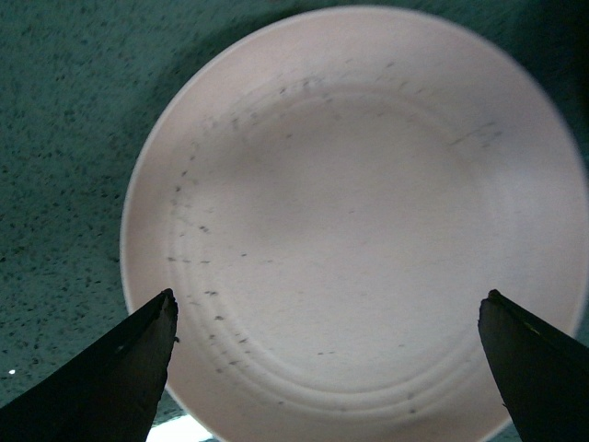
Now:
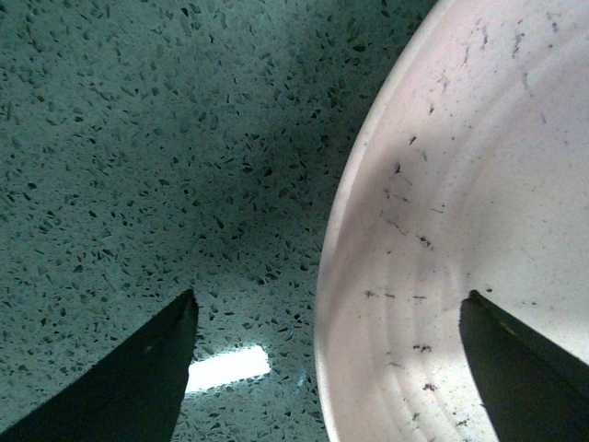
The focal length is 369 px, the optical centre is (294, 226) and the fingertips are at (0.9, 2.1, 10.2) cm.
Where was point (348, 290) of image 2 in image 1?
[153, 255]
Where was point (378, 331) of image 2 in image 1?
[180, 283]
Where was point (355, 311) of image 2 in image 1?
[161, 268]
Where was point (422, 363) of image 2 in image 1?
[212, 302]
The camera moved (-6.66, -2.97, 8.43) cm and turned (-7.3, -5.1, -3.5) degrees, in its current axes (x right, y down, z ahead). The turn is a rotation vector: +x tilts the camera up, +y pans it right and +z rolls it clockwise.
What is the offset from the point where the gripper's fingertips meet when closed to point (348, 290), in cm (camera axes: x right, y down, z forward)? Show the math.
Match in image 1: (153, 255)
Lens distortion: small
Without the rotation = (153, 255) rotated by (7.3, 5.1, 3.5) degrees = (190, 200)
Parallax in x = 190 − 348 = -158 px
Pixels from centre = 190 − 294 = -104 px
Depth = (focal length × move right − pixels from centre × move ahead) / parallax = (369 × (-6.66) − (-104) × 8.43) / (-158) = (-2457.54 − (-876.72)) / (-158) = -1580.82 / (-158) = 10.0 cm
Right of the camera = (x − centre x) × depth / focal length = (348 − 294) × 10.0 / 369 = 1.5 cm
Down from the camera = (y − centre y) × depth / focal length = (290 − 226) × 10.0 / 369 = 1.7 cm
From the fingertips = (right, down, depth) − fingertips = (1.5, 1.7, 10.0) − (0.9, 2.1, 10.2) = (0.6, -0.4, -0.2) cm
If I closed now, would that point be between the fingertips? yes
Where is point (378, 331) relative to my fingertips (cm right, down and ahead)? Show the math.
Match in image 1: (180, 283)
Lens distortion: small
Without the rotation = (180, 283) rotated by (7.3, 5.1, 3.5) degrees = (214, 229)
Parallax in x = 214 − 378 = -164 px
Pixels from centre = 214 − 294 = -80 px
Depth = (focal length × move right − pixels from centre × move ahead) / parallax = (369 × (-6.66) − (-80) × 8.43) / (-164) = (-2457.54 − (-674.4)) / (-164) = -1783.14 / (-164) = 10.9 cm
Right of the camera = (x − centre x) × depth / focal length = (378 − 294) × 10.9 / 369 = 2.5 cm
Down from the camera = (y − centre y) × depth / focal length = (331 − 226) × 10.9 / 369 = 3.1 cm
From the fingertips = (right, down, depth) − fingertips = (2.5, 3.1, 10.9) − (0.9, 2.1, 10.2) = (1.6, 1.0, 0.7) cm
If I closed now, would that point be between the fingertips? maybe
